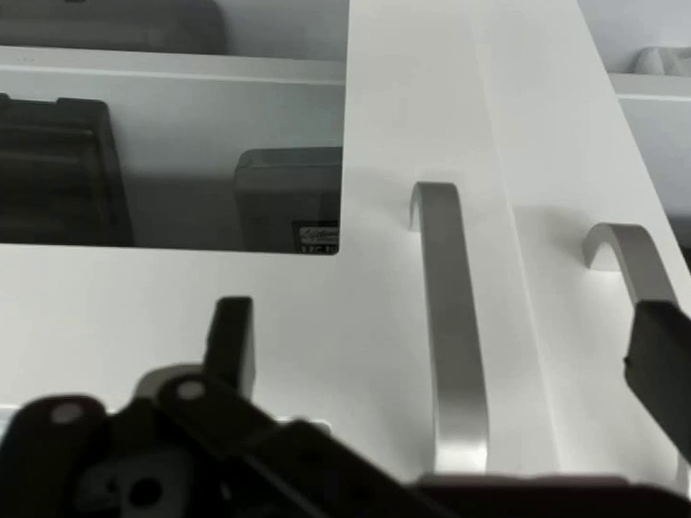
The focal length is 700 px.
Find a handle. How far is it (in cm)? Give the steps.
Location: (458, 379)
Endpoints: (428, 329), (477, 324)
Apparent span = √((477 - 428)² + (329 - 324)²) = 49 px
Physical span ≈ 1.3 cm
Distance from the camera = focal length × physical span / apparent span = 700 × 1.3 / 49 = 18.6 cm
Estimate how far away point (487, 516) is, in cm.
8.9
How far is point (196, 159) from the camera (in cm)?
47.9
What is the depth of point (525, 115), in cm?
31.7
